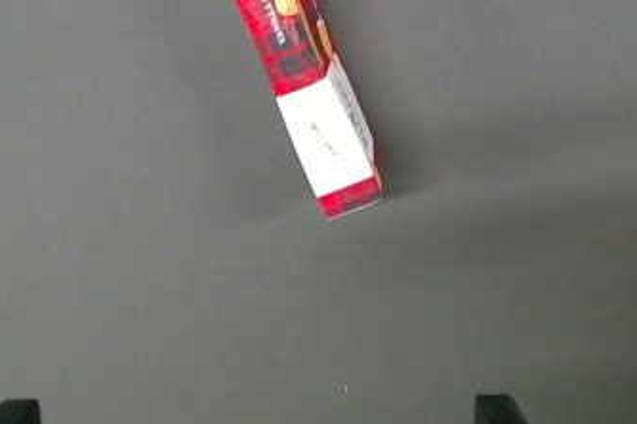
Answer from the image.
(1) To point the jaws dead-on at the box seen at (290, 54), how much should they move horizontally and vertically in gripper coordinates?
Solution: 0.1 in right, 2.7 in up
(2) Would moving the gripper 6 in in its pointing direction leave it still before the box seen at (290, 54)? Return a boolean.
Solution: true
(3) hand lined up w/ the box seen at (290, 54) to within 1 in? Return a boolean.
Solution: false
